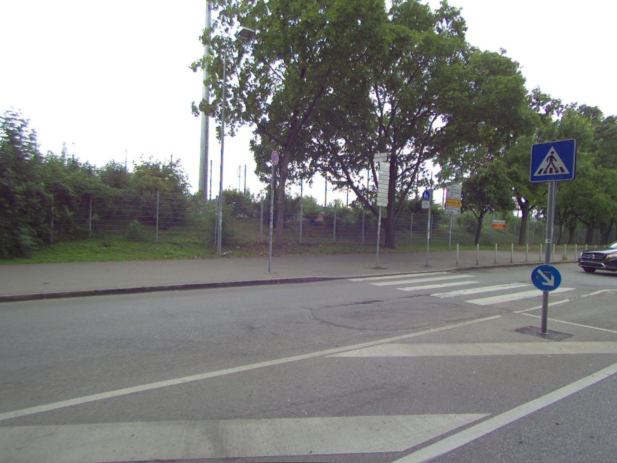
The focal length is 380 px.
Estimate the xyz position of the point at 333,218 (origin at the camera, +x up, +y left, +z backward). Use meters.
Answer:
(0.74, -1.41, -21.80)

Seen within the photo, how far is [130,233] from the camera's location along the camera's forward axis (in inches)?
608

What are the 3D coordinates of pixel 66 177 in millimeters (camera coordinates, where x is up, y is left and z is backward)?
(1961, 9079, -13951)

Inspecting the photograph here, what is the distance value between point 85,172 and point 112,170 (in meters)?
1.03

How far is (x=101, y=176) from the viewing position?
16.1m

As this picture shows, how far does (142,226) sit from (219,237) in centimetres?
342

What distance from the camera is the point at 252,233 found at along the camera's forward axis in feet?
64.5

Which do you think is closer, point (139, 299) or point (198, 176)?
point (139, 299)

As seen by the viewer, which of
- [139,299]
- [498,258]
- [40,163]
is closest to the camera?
[139,299]

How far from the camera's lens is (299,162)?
2079 centimetres

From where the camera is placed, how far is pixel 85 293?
8.02 metres

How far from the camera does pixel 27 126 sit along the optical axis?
1257 centimetres

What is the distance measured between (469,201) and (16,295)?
29498 millimetres

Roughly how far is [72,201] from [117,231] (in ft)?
6.86

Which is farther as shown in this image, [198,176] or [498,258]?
[198,176]

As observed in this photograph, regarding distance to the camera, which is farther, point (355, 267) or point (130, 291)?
point (355, 267)

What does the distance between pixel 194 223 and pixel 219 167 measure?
4.15 meters

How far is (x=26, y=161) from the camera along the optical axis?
41.2 feet

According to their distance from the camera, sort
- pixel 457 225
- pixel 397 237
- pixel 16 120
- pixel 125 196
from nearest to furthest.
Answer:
pixel 16 120 → pixel 125 196 → pixel 397 237 → pixel 457 225

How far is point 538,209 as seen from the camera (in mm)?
47237

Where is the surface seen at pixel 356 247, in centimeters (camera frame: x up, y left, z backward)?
(-85, -259, -2073)

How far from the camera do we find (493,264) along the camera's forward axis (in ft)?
57.7

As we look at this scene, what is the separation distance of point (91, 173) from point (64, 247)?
3618 mm
